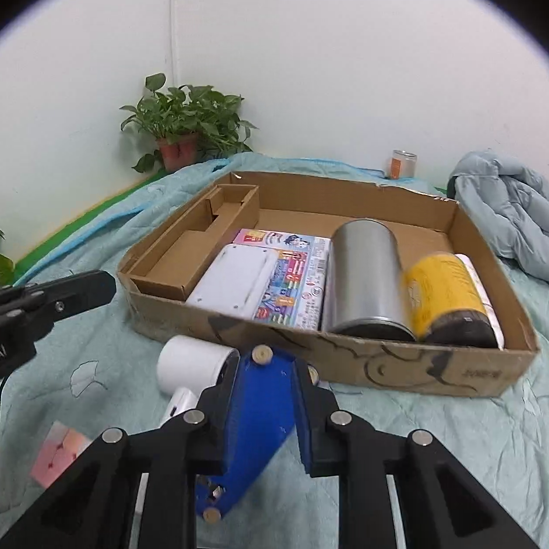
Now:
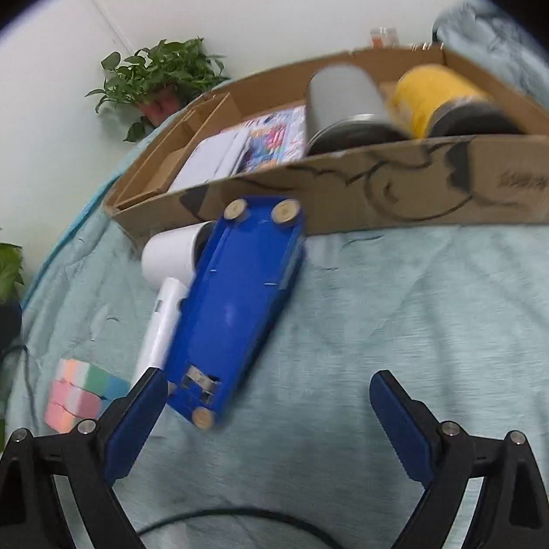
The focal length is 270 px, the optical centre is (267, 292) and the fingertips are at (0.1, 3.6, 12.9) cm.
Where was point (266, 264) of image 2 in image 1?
[281, 412]
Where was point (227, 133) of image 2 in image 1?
[256, 249]
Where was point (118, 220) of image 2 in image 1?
[132, 296]
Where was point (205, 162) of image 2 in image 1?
[233, 278]
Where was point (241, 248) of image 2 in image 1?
[261, 387]
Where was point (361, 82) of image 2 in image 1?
[387, 257]
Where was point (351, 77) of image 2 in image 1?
[381, 251]
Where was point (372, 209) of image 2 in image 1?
[363, 375]
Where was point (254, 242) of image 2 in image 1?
[272, 385]
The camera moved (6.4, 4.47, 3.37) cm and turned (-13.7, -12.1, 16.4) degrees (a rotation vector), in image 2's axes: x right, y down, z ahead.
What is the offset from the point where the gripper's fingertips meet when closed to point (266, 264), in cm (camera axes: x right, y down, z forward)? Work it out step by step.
Same point in image 1: (281, 412)
Lens distortion: small
Corrected for the turn = (281, 412) rotated by (13.7, 12.1, -16.4) degrees = (360, 329)
Parallax in x = 360 − 266 = 94 px
Pixels from centre = 360 − 267 = 93 px
Depth = (focal length × move right − pixels from centre × move ahead) ÷ parallax = (270 × 6.4 − 93 × 3.37) ÷ 94 = (1728 − 313.41) ÷ 94 = 1414.59 ÷ 94 = 15.0 cm
Right of the camera = (x − centre x) × depth ÷ focal length = (266 − 267) × 15.0 ÷ 270 = -0.1 cm
Down from the camera = (y − centre y) × depth ÷ focal length = (264 − 292) × 15.0 ÷ 270 = -1.6 cm
From the fingertips = (right, down, depth) − fingertips = (-0.1, -1.6, 15.0) − (0.1, 3.6, 12.9) = (-0.2, -5.2, 2.1) cm
Between the fingers? no
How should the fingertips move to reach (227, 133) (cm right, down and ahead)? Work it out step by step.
Same point in image 1: (256, 249)
Lens distortion: too large to triangulate
Depth ≈ 23.7 cm
Right of the camera ≈ -4.0 cm
Down from the camera ≈ -16.2 cm
From the fingertips = (right, down, depth) − fingertips = (-4.0, -16.2, 23.7) − (0.1, 3.6, 12.9) = (-4.1, -19.8, 10.8) cm
Between the fingers? no
